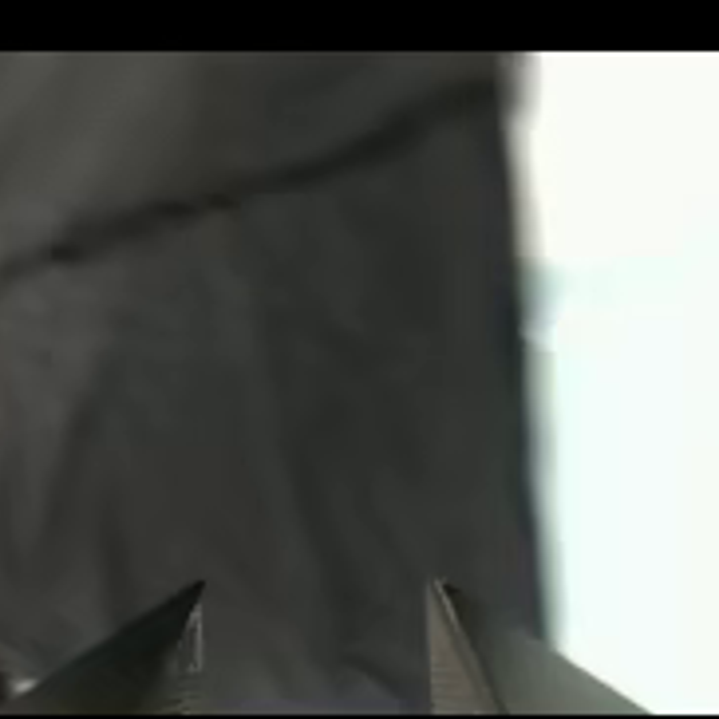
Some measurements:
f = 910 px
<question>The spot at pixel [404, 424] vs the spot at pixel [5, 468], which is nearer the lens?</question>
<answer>the spot at pixel [404, 424]</answer>
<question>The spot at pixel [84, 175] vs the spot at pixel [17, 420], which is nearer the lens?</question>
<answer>the spot at pixel [84, 175]</answer>
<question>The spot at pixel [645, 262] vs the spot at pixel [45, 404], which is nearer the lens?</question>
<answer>the spot at pixel [645, 262]</answer>
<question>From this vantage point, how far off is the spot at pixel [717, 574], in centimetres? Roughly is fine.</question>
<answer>approximately 23 centimetres</answer>
